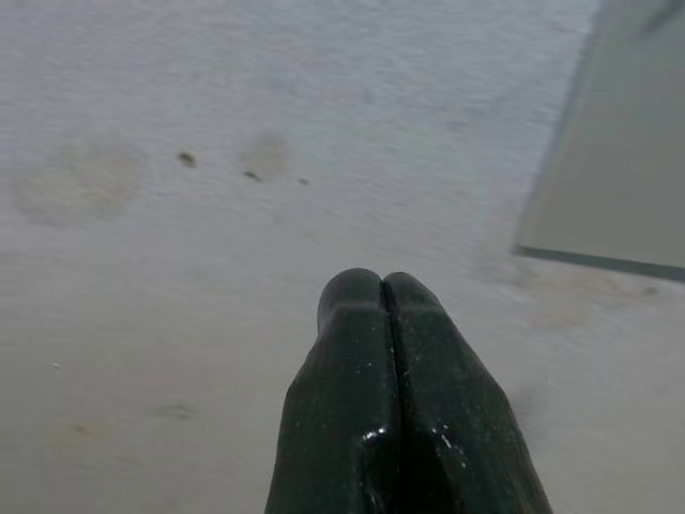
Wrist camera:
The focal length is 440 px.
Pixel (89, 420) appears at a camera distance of 298mm.
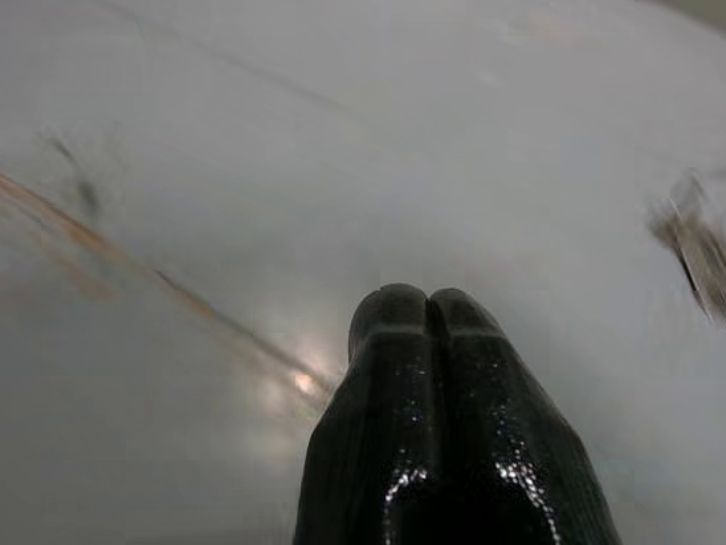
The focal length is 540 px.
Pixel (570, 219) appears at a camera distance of 187mm.
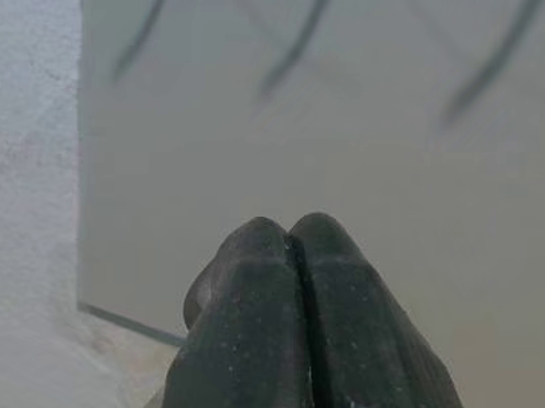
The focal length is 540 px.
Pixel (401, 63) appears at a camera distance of 169mm.
